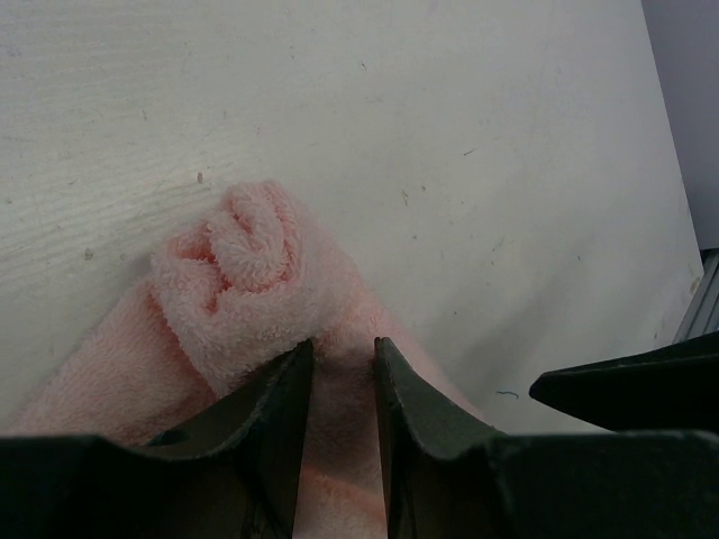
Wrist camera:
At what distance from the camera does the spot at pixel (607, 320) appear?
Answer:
Close to 0.356 meters.
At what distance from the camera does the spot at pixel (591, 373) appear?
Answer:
Close to 0.165 meters.
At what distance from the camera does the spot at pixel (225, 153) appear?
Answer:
Close to 0.160 meters.
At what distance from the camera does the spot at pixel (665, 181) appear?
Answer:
Close to 0.482 meters.
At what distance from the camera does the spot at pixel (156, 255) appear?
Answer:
Close to 0.125 meters.
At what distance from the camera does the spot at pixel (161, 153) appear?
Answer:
Close to 0.146 meters.
